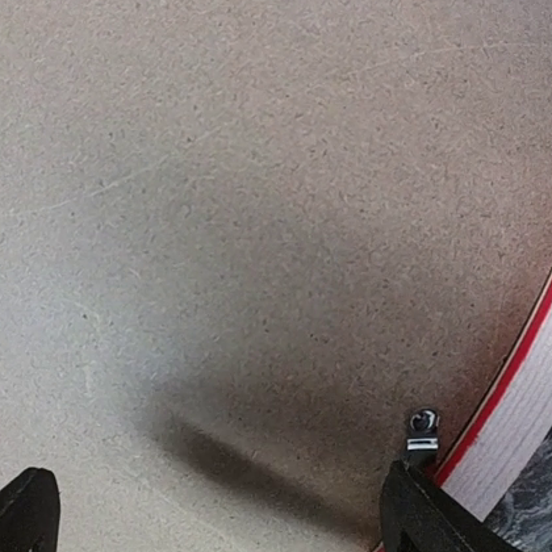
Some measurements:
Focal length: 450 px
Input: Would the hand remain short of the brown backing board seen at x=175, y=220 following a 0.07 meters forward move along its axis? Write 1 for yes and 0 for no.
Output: 0
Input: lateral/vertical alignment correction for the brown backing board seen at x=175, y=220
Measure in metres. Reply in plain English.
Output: 0.012 meters to the left and 0.048 meters up to line up with the brown backing board seen at x=175, y=220.
